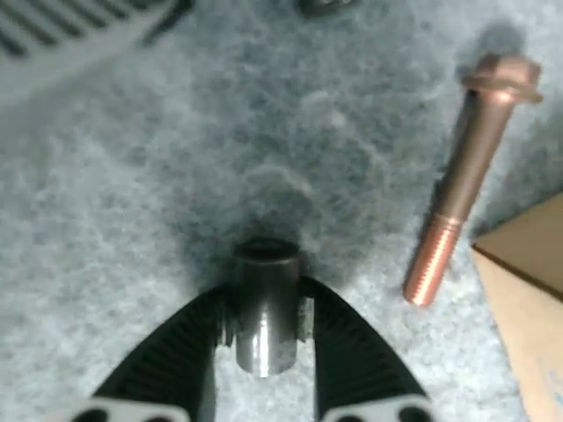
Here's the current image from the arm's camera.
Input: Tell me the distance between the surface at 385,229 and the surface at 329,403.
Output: 2.6 inches
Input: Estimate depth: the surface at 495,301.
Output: 5.4 inches
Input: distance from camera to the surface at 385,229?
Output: 5.2 inches
